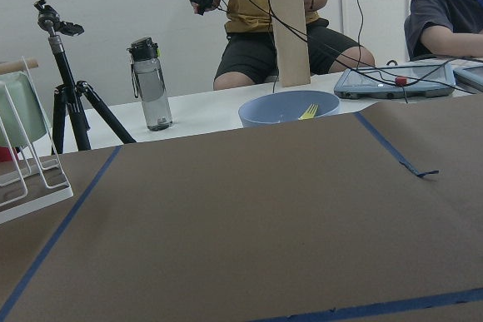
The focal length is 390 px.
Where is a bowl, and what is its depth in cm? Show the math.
Position in the image: (279, 107)
Edges: (238, 113), (338, 98)
Size in the image = sqrt((338 - 238)**2 + (113 - 98)**2) = 101 px
Physical size ~ 19.6 cm
Depth = focal length * physical size / size in the image = 390 * 19.6 / 101 = 75.7 cm
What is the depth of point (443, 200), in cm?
38.4
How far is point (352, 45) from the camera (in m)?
1.42
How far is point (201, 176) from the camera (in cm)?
50.5
